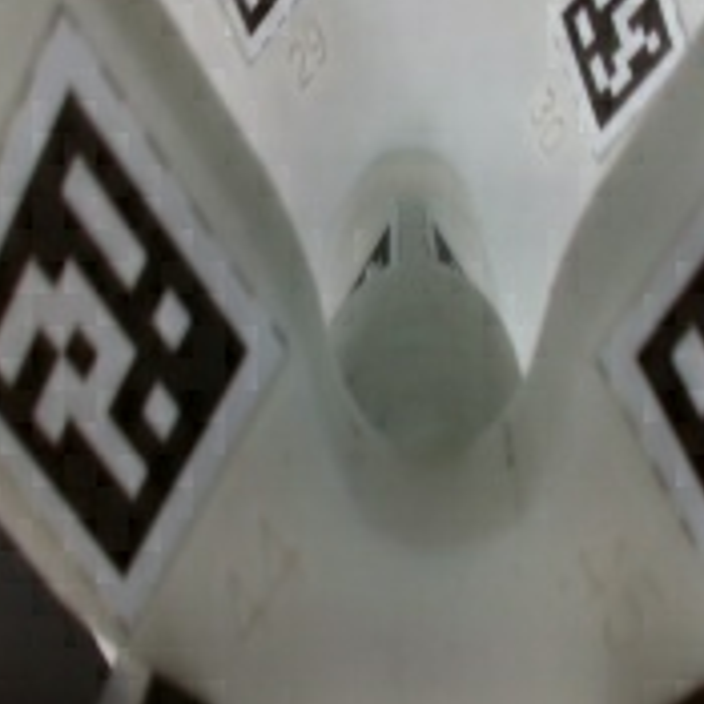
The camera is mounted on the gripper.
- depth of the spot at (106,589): 6.4 centimeters.
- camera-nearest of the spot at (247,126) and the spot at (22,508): The spot at (22,508).
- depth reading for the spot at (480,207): 16.4 centimeters.
